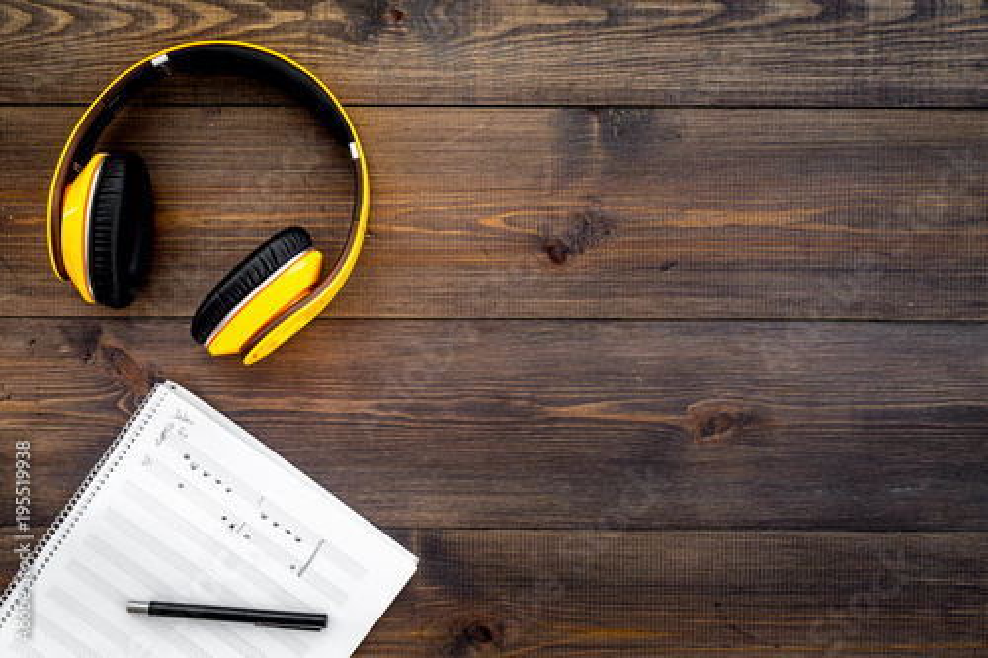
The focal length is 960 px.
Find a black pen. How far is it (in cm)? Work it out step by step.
Pixel: (230, 615)
Edge pixels: (127, 605), (327, 621)
Size in pixels = √((327 - 127)² + (621 - 605)²) = 201 px
True size ≈ 12.9 cm
Depth = focal length · true size / size in pixels = 960 · 12.9 / 201 = 61.6 cm
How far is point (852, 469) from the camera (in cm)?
65.1
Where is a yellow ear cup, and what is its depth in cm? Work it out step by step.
Pixel: (80, 226)
Edge pixels: (80, 293), (97, 153)
Size in pixels = √((97 - 80)² + (293 - 153)²) = 141 px
True size ≈ 8.5 cm
Depth = focal length · true size / size in pixels = 960 · 8.5 / 141 = 57.9 cm
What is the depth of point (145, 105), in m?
0.64
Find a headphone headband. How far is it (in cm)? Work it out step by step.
Pixel: (253, 70)
Edge pixels: (107, 89), (364, 232)
Size in pixels = √((364 - 107)² + (232 - 89)²) = 294 px
True size ≈ 18.2 cm
Depth = focal length · true size / size in pixels = 960 · 18.2 / 294 = 59.4 cm
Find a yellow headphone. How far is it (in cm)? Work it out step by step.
Pixel: (123, 212)
Edge pixels: (64, 153), (348, 275)
Size in pixels = √((348 - 64)² + (275 - 153)²) = 309 px
True size ≈ 19.0 cm
Depth = focal length · true size / size in pixels = 960 · 19.0 / 309 = 59.0 cm
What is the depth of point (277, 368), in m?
0.64
